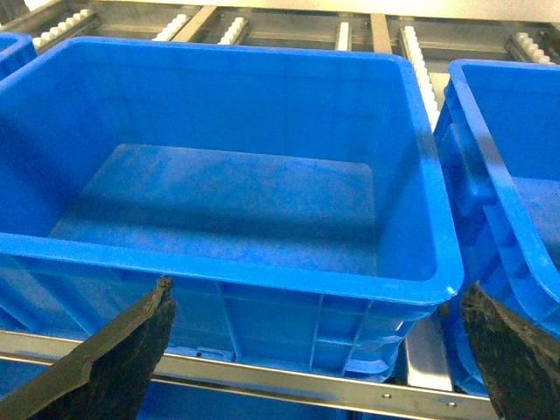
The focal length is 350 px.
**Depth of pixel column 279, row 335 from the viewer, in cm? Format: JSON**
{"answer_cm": 27.1}

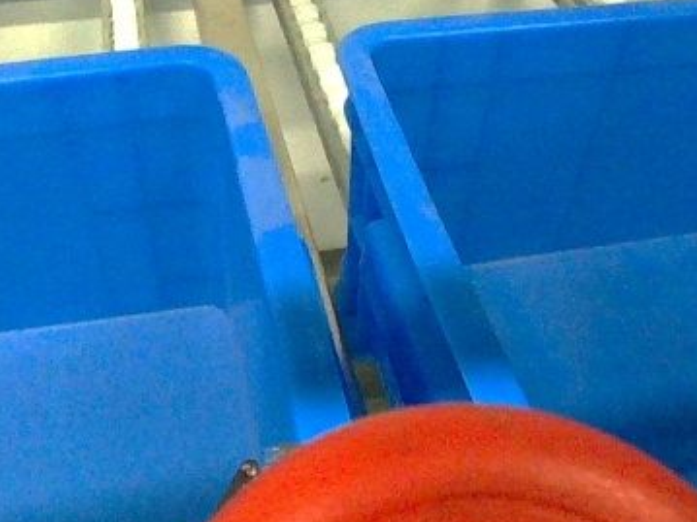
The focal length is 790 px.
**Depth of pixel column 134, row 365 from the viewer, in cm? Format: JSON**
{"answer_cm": 41.1}

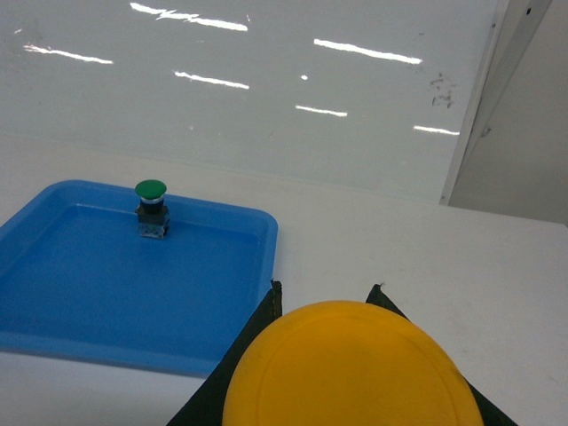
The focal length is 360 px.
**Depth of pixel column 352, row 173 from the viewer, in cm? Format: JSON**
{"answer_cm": 68.9}

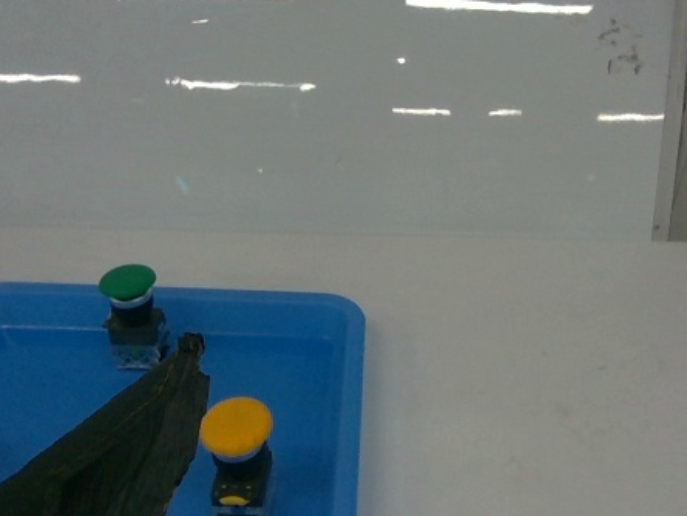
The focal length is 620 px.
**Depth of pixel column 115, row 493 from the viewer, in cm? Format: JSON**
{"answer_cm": 7.8}

